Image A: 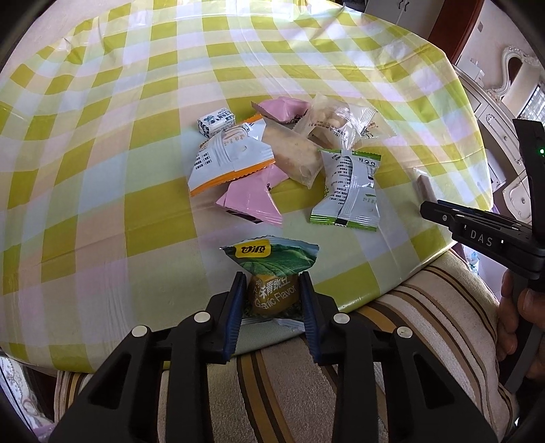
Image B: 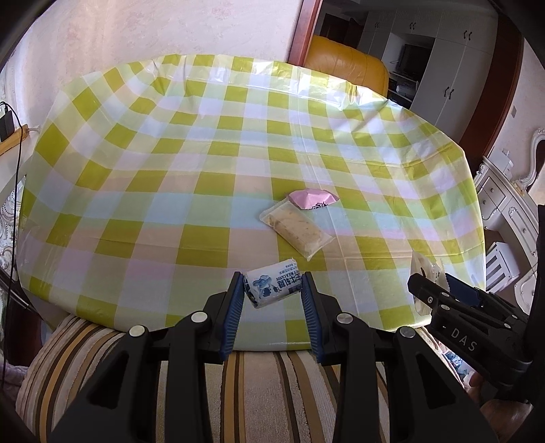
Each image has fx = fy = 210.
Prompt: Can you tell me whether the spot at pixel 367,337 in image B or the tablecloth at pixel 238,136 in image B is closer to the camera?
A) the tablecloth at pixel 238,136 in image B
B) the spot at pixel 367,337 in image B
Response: B

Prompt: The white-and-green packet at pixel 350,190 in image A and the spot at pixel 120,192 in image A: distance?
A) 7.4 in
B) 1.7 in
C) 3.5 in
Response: A

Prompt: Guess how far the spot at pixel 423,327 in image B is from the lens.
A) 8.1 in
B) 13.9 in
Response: A

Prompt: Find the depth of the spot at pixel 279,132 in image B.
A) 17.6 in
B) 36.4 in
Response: A

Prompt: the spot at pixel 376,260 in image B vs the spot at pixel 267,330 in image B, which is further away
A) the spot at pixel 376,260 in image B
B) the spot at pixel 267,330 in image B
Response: A

